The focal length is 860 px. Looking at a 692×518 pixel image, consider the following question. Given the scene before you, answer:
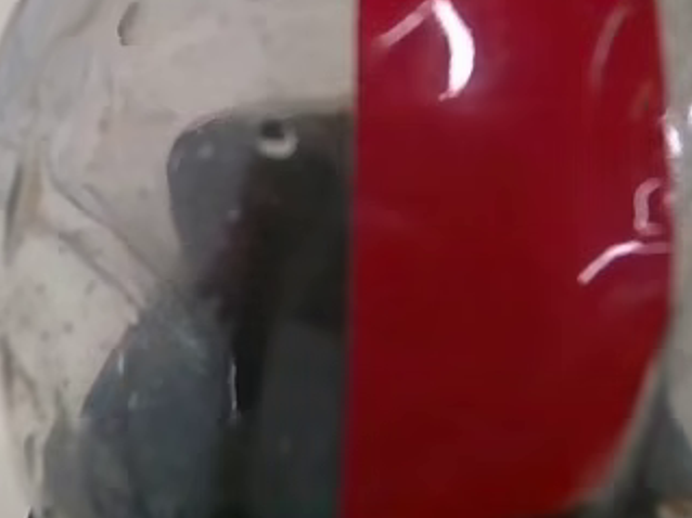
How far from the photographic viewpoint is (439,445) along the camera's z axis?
9.3 cm

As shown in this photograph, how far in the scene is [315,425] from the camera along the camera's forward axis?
0.092m

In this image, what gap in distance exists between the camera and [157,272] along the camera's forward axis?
0.140 m

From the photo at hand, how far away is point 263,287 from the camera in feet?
0.424

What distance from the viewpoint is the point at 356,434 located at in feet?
0.302

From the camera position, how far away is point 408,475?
83mm
